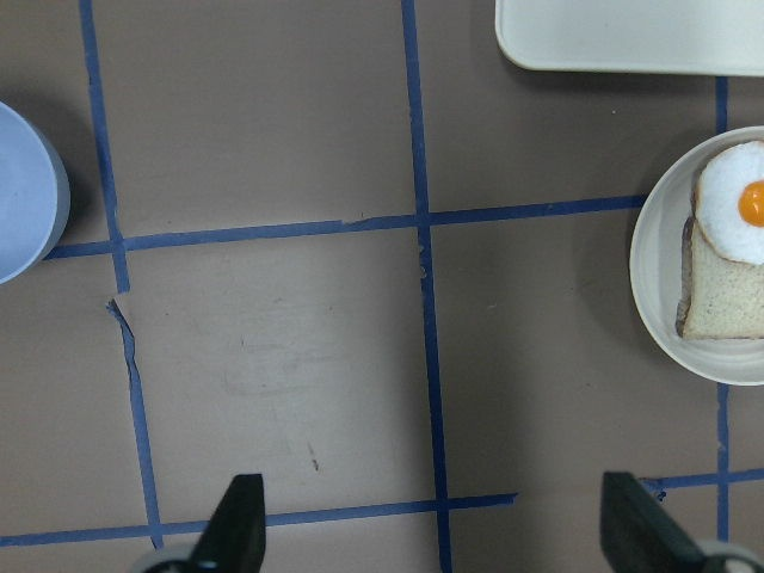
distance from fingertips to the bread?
37.5 centimetres
